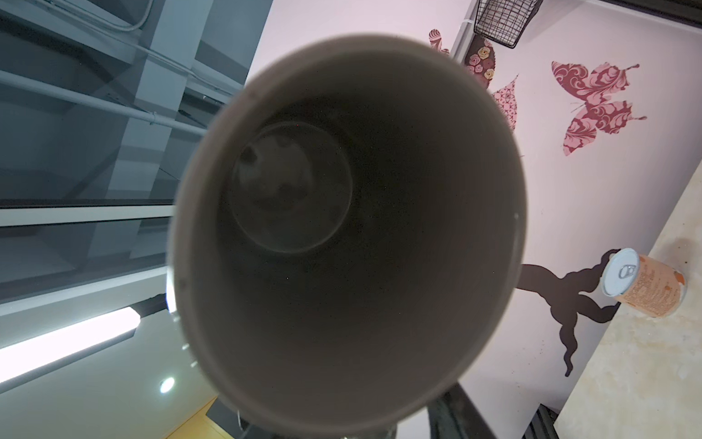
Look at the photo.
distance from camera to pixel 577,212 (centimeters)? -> Pixel 577,212 sits about 58.4 centimeters away.
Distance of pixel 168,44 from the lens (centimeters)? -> Approximately 199.4 centimeters.
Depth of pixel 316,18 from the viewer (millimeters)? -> Approximately 725 millimeters.
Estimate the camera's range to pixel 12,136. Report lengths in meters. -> It's roughly 1.967 meters from the lens.
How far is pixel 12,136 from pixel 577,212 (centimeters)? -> About 292.5 centimeters apart.
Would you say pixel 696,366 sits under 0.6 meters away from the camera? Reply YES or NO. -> YES
